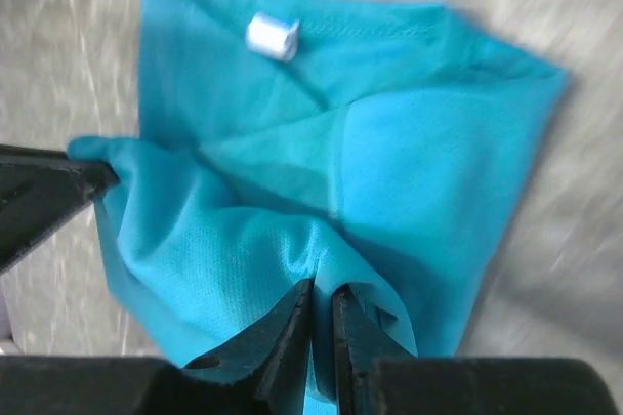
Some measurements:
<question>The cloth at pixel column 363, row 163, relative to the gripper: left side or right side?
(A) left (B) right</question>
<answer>B</answer>
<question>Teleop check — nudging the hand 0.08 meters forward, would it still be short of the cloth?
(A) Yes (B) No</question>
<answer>B</answer>
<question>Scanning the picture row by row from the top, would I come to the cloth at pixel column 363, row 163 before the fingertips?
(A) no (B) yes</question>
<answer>B</answer>
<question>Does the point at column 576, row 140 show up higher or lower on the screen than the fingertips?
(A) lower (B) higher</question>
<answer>B</answer>
